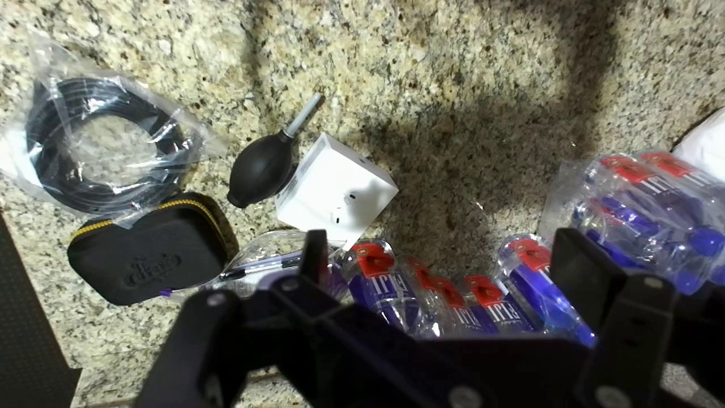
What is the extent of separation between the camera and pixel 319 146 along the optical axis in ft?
1.489

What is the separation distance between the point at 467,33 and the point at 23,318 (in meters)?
0.605

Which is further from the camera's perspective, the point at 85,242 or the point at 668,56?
the point at 668,56

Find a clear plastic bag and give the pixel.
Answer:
(266, 263)

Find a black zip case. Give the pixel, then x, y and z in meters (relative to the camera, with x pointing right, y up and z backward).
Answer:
(153, 254), at (-0.214, -0.050, -0.421)

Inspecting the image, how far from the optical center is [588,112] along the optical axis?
55.1cm

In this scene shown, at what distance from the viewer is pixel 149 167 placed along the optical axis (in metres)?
0.407

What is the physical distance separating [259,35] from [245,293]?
320 millimetres

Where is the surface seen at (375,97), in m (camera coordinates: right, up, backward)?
(0.011, 0.118, -0.458)

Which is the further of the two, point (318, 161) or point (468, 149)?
point (468, 149)

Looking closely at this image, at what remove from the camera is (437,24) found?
1.420 ft

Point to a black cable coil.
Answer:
[56, 153]

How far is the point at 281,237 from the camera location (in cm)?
52.6

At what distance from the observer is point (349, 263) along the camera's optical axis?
53.8cm

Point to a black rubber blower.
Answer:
[260, 170]

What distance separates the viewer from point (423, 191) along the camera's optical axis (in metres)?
0.547

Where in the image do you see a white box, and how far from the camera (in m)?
[343,192], 0.456 m

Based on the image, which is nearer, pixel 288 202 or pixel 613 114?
pixel 288 202

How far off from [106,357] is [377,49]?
1.714 feet

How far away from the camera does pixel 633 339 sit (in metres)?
0.087

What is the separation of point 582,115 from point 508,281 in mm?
263

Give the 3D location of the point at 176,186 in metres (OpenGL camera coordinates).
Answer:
(-0.195, 0.019, -0.429)
